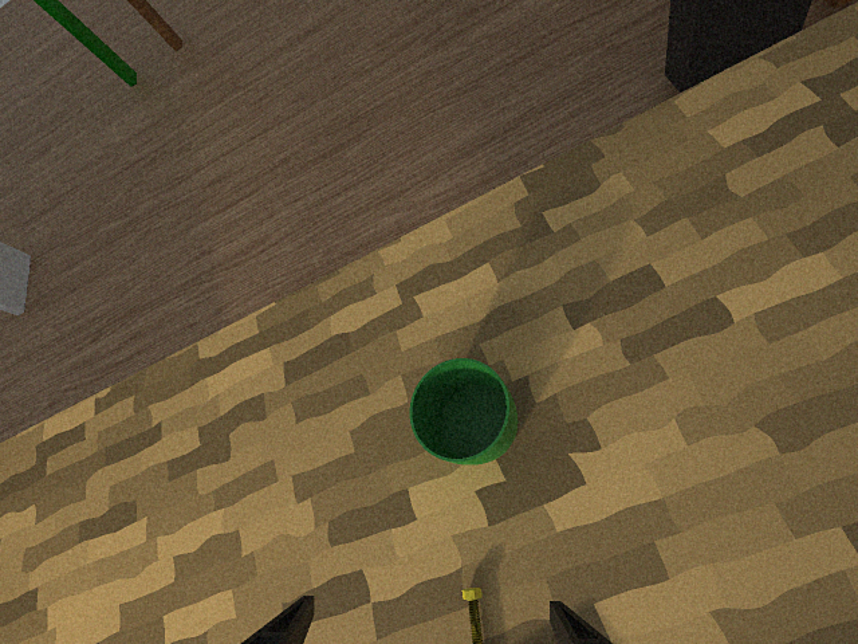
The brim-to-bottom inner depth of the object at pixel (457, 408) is 4.0 centimeters.
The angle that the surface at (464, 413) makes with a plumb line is 90 degrees.
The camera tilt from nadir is 30 degrees.
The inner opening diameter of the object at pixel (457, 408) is 5.3 centimeters.
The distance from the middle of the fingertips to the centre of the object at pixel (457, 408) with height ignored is 8.4 centimeters.
